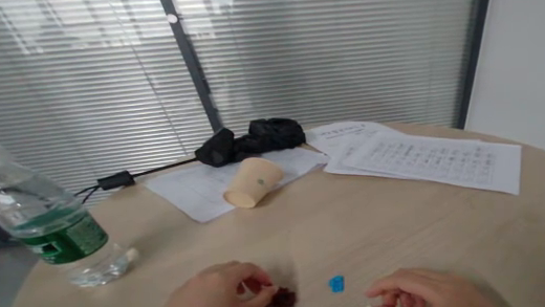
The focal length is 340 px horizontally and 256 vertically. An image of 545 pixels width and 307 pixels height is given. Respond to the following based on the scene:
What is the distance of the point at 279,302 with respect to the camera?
0.34 metres

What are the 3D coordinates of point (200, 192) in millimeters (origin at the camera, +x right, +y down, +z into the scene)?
(-118, 90, 603)

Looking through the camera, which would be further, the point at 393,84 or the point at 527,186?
the point at 393,84

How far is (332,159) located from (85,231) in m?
0.41

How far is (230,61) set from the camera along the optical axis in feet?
7.72

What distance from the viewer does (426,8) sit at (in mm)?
1301

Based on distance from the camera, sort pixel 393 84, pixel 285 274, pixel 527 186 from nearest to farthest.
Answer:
pixel 285 274 < pixel 527 186 < pixel 393 84

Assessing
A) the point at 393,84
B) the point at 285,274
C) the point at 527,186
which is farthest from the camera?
the point at 393,84

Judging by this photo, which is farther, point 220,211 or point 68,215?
point 220,211

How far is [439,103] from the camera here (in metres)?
1.42

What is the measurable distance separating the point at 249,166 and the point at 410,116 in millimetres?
1145

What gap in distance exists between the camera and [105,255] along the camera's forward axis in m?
0.47

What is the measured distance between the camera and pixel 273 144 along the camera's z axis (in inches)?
27.66

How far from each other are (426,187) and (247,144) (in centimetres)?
37.1

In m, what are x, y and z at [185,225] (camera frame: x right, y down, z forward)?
(-0.125, 0.143, 0.517)

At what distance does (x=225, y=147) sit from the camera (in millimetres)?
682

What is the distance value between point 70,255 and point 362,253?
0.32 meters

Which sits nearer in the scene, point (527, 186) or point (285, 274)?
point (285, 274)

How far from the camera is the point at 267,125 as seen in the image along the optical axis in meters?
0.70

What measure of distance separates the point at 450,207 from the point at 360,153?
0.25 m

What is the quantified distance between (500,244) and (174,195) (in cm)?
50.8

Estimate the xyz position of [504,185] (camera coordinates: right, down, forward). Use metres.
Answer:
(0.370, 0.066, 0.476)

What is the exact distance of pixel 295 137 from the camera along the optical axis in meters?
0.71
